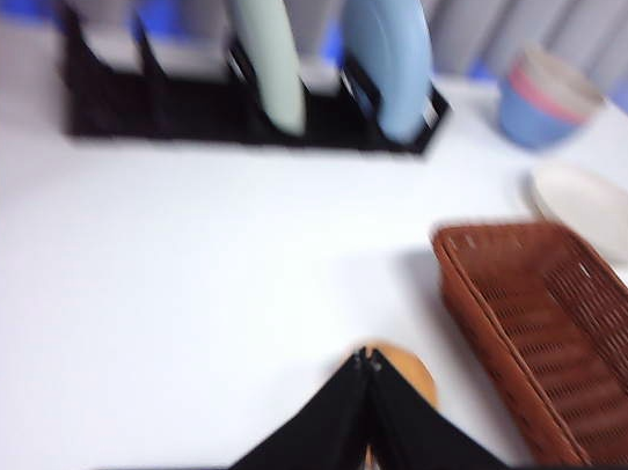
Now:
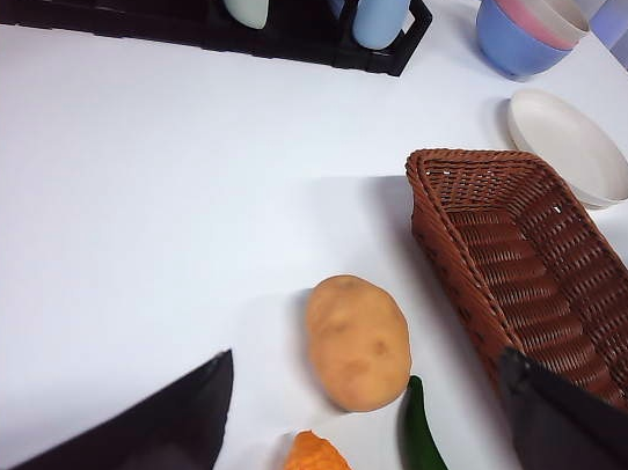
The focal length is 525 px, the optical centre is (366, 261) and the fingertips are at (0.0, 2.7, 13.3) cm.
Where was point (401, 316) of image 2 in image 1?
[429, 377]
